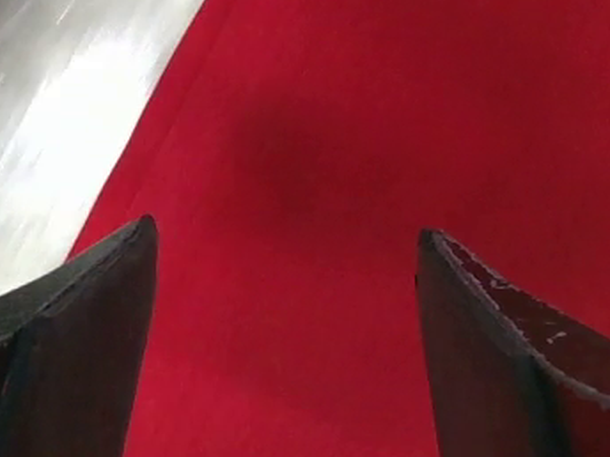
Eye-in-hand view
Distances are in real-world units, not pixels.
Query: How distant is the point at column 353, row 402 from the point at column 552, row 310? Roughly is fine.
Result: Approximately 13 centimetres.
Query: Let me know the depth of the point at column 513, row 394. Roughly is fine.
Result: I'd estimate 8 centimetres.
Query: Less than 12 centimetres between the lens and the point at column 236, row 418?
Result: no
